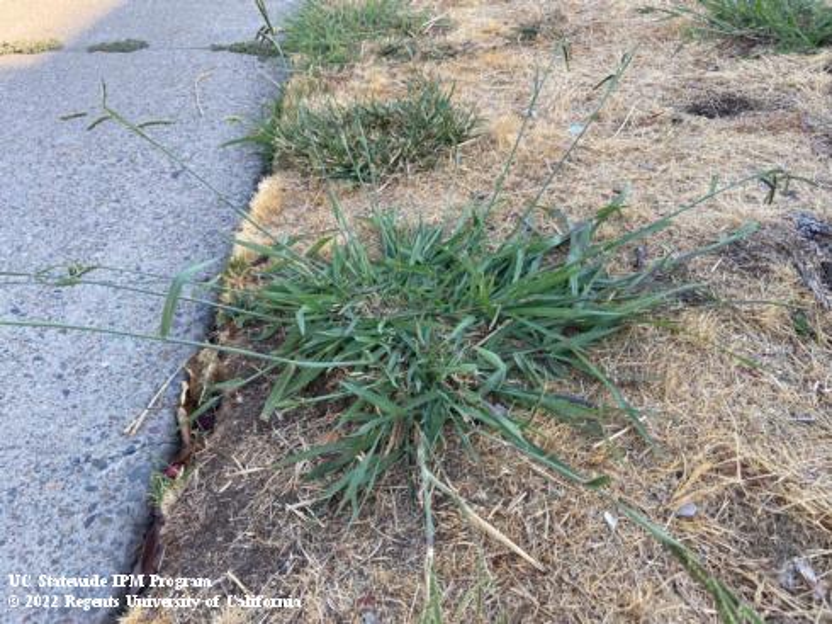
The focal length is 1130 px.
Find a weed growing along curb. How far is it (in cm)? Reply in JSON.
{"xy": [372, 135], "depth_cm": 165.0}
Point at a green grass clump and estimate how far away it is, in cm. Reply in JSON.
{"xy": [449, 335], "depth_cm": 122.3}
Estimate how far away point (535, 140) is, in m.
1.644
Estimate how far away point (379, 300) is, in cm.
128.5
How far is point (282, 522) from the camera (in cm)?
115.3
